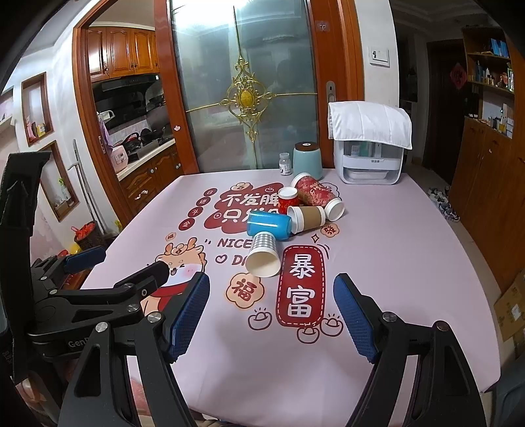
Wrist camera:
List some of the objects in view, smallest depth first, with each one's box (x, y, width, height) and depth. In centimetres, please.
- checkered paper cup: [245, 232, 36, 46], 42.0 cm
- blue cup: [247, 211, 45, 29], 48.2 cm
- brown paper cup: [287, 206, 39, 28], 48.7 cm
- red cup: [278, 187, 22, 27], 53.6 cm
- white cloth: [328, 101, 84, 48], 54.6 cm
- white plastic storage box: [328, 101, 83, 83], 55.5 cm
- teal canister: [293, 142, 30, 38], 68.4 cm
- small clear bottle: [279, 153, 13, 23], 78.1 cm
- pink rice cooker: [110, 145, 18, 28], 125.5 cm
- wooden cabinet: [120, 145, 63, 69], 147.1 cm

